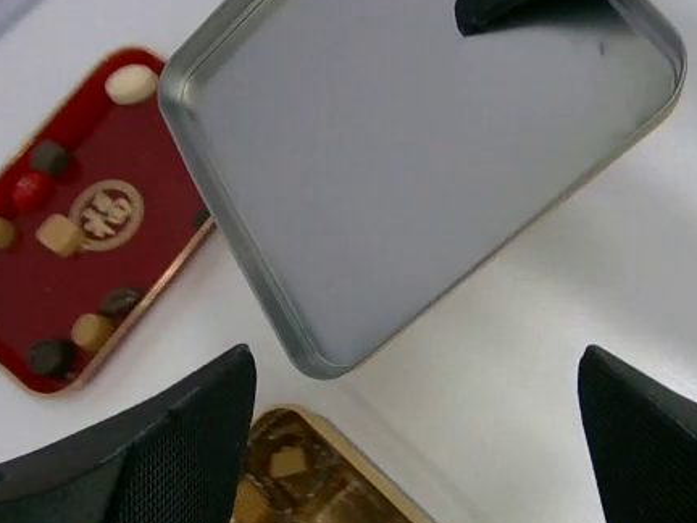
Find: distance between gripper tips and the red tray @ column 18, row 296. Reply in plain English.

The Euclidean distance from the gripper fingertips to the red tray is 40.8 centimeters.

